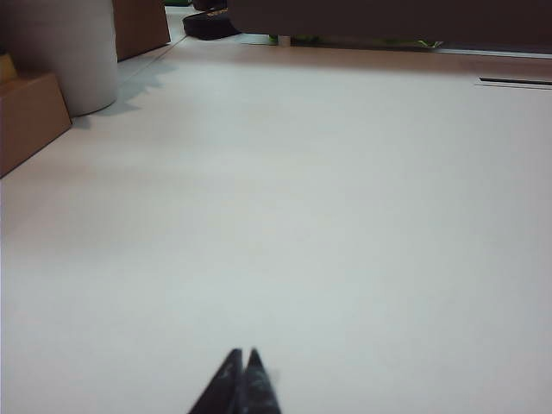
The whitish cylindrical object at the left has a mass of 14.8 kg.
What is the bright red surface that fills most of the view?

The surface that fills most of the view is not bright red but pale, close to white.

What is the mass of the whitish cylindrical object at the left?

The whitish cylindrical object at the left has a mass of 14.8 kg.

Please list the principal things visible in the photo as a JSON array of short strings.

["pale flat surface", "whitish cylindrical object", "brown box-like objects", "dark panel-like object", "black rounded object", "dark gripper tips"]

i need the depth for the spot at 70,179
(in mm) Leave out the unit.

376

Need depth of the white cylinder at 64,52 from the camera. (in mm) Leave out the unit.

430

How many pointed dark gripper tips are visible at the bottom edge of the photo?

Two gripper tips.

